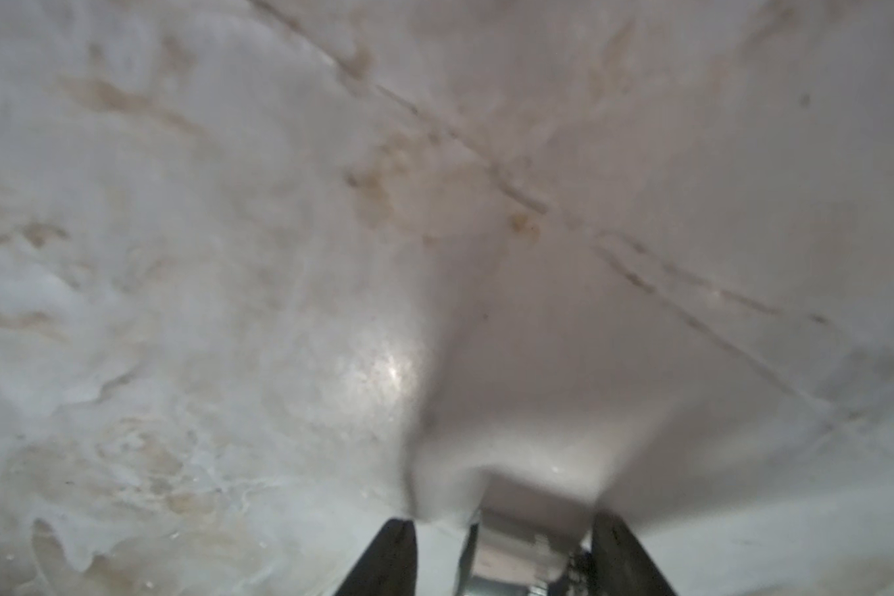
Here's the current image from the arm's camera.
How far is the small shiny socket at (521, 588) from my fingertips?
1.2 cm away.
